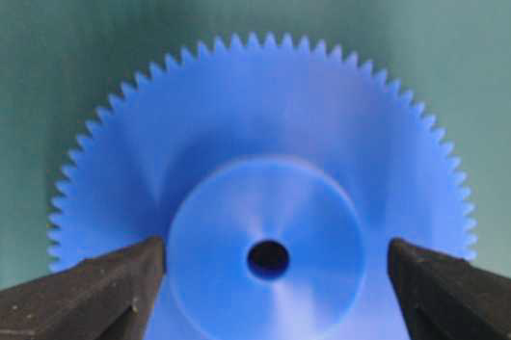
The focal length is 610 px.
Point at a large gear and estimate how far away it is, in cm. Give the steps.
Location: (269, 125)
Endpoints: (50, 235), (472, 235)
Size in the image = 472 - 50 = 422 px
Physical size ≈ 12.4 cm
Distance = focal length · physical size / size in the image = 610 · 12.4 / 422 = 17.9 cm
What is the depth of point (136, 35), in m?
0.19
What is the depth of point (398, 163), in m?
0.18
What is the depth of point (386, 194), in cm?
18.0
